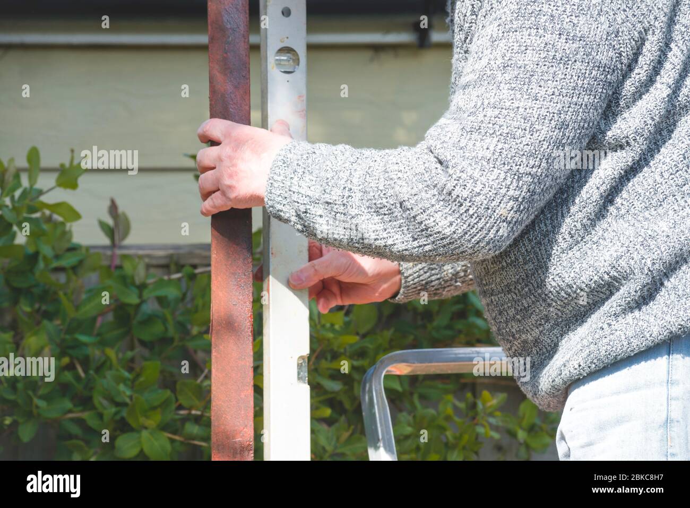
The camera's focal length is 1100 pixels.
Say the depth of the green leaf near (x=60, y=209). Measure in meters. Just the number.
1.731
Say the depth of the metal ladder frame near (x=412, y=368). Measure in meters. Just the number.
1.315
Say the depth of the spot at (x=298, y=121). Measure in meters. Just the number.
1.159
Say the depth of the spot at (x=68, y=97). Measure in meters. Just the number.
2.190
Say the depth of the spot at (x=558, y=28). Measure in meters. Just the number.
0.980
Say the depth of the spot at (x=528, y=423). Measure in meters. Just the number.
1.922
